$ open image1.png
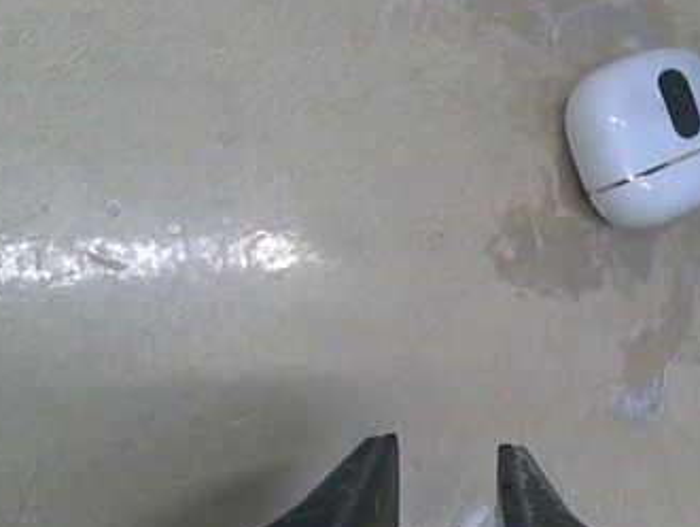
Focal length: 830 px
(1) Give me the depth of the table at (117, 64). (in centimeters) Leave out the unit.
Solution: 17.1
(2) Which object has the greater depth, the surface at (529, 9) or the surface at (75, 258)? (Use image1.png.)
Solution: surface at (529, 9)
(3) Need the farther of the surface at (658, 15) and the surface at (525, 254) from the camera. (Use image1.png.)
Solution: surface at (658, 15)
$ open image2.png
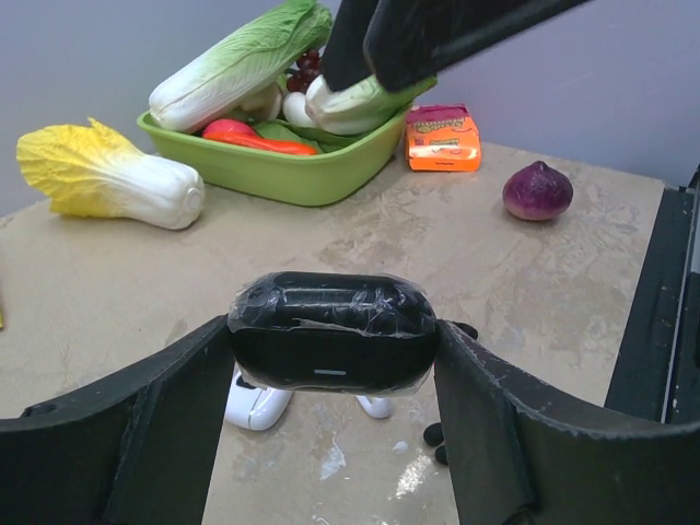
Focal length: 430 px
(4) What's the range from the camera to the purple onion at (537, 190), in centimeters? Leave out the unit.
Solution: 46.7
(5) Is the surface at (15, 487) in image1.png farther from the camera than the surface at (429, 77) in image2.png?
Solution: Yes.
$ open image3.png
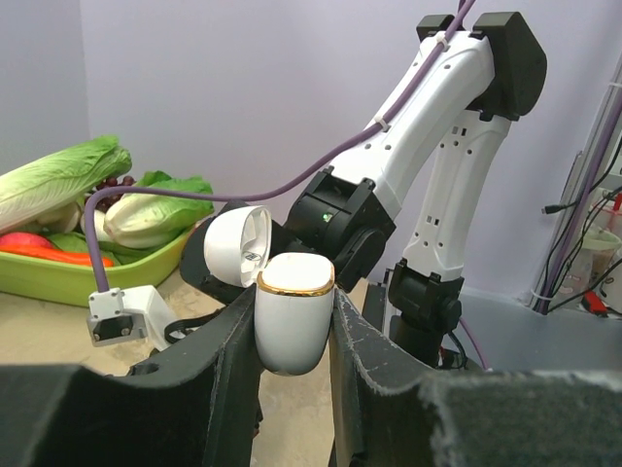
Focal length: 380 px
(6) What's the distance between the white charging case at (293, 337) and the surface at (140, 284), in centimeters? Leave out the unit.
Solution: 52.3
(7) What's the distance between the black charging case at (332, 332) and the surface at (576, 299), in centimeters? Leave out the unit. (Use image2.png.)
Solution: 34.5
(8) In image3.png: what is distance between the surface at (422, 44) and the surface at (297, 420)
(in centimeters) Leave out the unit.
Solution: 41.2
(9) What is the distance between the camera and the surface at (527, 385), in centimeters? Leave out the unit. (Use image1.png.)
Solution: 20.4
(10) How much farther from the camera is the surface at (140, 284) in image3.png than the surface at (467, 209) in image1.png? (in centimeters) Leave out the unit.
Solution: 35.7
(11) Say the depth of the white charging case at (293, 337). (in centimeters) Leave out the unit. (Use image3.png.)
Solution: 10.6
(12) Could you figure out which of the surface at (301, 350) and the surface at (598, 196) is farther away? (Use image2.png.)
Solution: surface at (598, 196)
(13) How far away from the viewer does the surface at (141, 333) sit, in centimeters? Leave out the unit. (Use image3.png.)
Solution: 27.9
